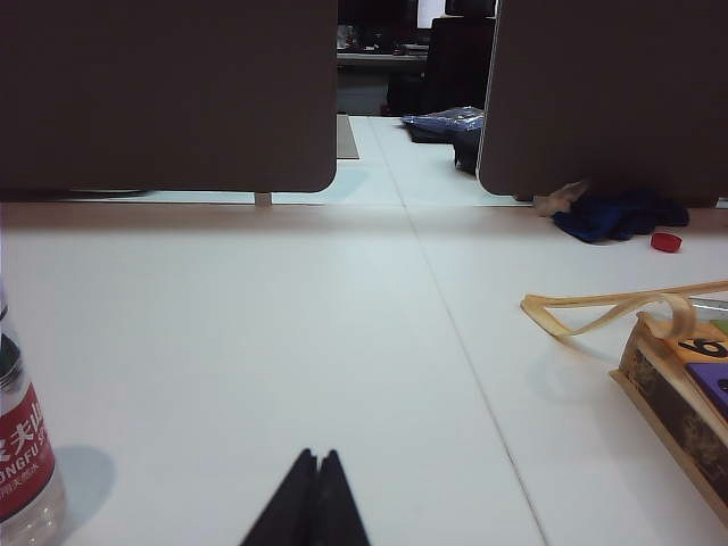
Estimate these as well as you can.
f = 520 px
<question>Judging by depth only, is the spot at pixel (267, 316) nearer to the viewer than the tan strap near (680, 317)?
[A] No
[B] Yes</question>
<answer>[A]</answer>
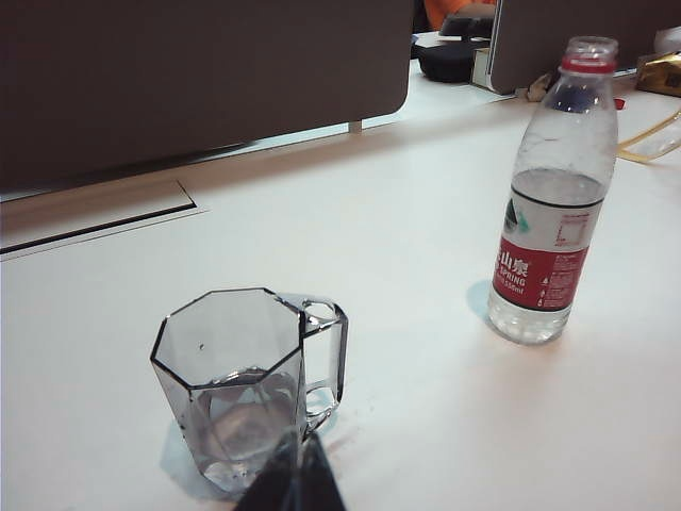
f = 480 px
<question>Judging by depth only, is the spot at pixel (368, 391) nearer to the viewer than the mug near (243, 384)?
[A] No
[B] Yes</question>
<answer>[A]</answer>
